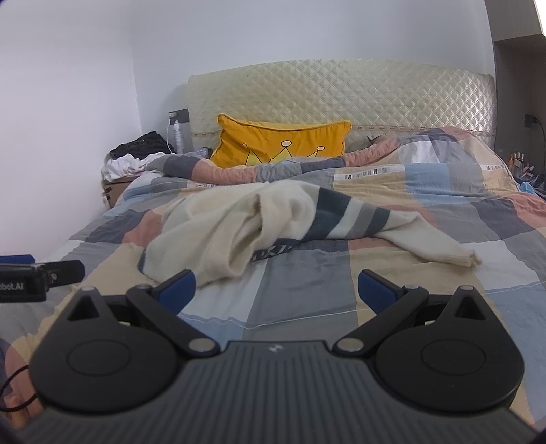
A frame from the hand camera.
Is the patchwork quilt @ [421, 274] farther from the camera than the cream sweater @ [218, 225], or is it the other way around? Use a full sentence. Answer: Comparing the patchwork quilt @ [421, 274] with the cream sweater @ [218, 225], the object at greater depth is the cream sweater.
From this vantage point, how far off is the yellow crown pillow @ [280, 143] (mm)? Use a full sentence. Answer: Looking through the camera, the yellow crown pillow @ [280, 143] is about 1102mm away.
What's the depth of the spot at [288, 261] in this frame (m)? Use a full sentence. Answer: The spot at [288, 261] is at a depth of 0.463m.
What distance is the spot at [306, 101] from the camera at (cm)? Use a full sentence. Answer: In camera coordinates, the spot at [306, 101] has a depth of 115.9cm.
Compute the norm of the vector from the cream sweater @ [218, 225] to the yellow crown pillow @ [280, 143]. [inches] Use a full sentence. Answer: distance from the cream sweater @ [218, 225] to the yellow crown pillow @ [280, 143] is roughly 28.2in
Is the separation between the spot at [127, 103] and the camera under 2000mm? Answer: Yes
